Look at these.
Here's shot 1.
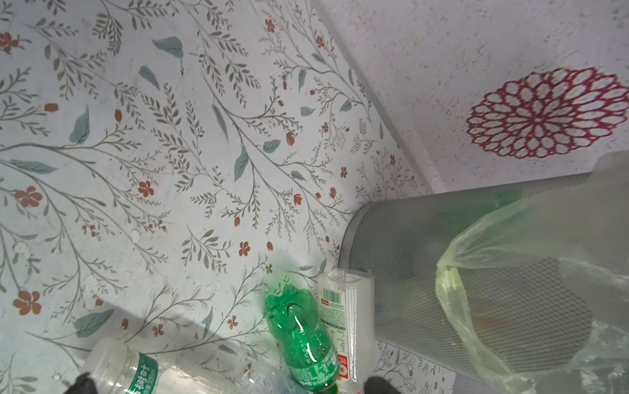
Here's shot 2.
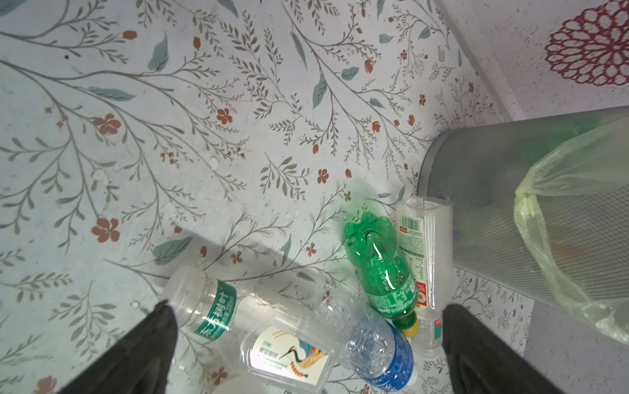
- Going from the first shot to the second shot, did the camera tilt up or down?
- down
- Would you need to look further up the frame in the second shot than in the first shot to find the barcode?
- yes
